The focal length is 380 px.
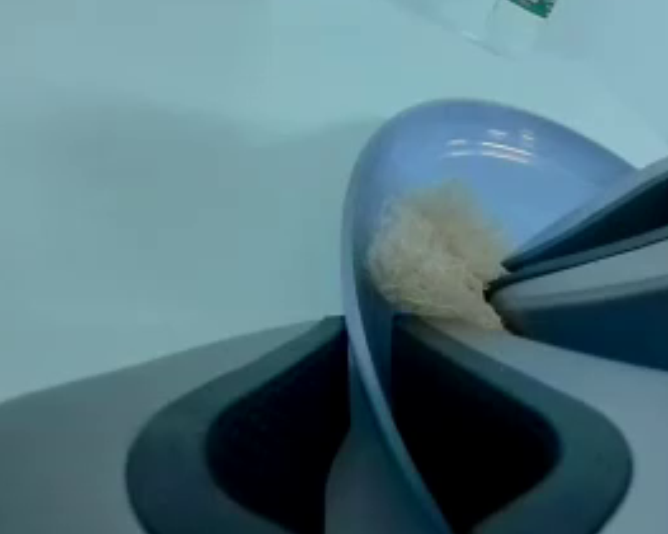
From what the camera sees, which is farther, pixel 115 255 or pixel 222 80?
pixel 222 80

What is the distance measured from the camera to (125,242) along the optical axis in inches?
5.05

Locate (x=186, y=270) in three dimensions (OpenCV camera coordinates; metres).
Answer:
(-0.050, 0.003, 0.131)

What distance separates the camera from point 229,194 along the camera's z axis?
0.156m

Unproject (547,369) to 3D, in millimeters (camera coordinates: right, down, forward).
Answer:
(46, 25, 81)

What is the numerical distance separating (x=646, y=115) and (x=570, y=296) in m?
0.798

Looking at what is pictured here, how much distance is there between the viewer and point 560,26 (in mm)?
429

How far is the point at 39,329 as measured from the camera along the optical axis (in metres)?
0.103

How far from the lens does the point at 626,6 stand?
39.6 cm

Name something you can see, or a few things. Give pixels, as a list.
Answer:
- sponge (435, 253)

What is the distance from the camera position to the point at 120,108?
159 mm

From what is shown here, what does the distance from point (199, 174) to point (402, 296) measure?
9.8 centimetres

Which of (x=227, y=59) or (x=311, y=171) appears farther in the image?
(x=227, y=59)

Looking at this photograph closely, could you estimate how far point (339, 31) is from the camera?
0.931 ft

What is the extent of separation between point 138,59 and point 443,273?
0.640ft

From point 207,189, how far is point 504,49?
394 mm

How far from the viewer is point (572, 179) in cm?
21.3

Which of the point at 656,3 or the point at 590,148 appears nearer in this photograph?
the point at 590,148
